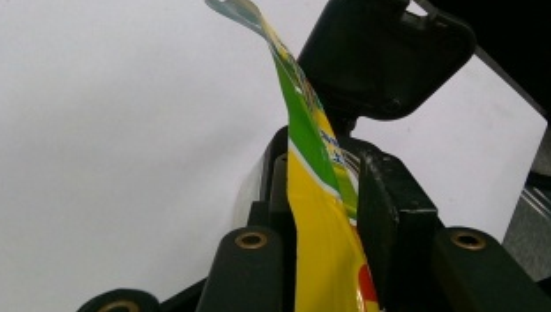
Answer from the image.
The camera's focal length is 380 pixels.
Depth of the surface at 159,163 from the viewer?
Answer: 267 millimeters
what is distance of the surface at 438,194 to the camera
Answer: 329 millimeters
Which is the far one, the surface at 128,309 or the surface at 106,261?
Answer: the surface at 106,261
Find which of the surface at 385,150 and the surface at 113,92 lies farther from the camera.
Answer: the surface at 385,150
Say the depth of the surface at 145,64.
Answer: 291 millimeters
